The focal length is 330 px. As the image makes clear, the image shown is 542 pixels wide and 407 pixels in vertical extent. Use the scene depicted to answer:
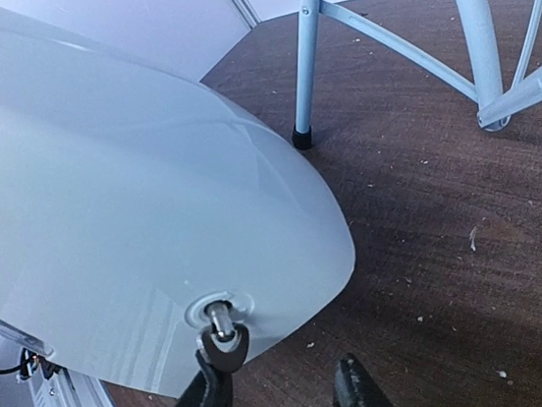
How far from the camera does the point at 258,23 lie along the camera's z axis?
2.519 ft

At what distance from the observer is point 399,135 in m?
0.276

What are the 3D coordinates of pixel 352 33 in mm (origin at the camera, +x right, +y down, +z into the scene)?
(121, -252, 444)

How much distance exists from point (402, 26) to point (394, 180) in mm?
277

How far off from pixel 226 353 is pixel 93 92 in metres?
0.075

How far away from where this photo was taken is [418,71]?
1.026ft

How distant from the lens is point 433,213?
0.214 m

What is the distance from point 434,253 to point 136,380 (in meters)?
0.184

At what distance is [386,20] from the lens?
0.420 m

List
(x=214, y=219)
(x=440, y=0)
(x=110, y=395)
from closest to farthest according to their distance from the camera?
(x=214, y=219)
(x=110, y=395)
(x=440, y=0)

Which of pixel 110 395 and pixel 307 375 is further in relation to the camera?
pixel 110 395

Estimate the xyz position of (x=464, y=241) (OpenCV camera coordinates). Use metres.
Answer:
(0.125, 0.025, 0.189)

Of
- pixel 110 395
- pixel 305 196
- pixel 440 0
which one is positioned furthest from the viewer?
pixel 440 0

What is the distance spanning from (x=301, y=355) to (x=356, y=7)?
548 mm

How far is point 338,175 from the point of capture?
0.286 meters

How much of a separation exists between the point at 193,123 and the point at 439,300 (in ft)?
0.575

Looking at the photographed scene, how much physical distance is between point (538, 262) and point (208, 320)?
7.37 inches

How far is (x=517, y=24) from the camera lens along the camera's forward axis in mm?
271

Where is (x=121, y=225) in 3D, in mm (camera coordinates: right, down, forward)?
(-31, 5, 63)

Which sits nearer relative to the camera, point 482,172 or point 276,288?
point 276,288

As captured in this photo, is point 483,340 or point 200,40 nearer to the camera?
point 483,340

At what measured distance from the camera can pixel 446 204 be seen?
21.2 centimetres

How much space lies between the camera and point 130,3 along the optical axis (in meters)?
0.568
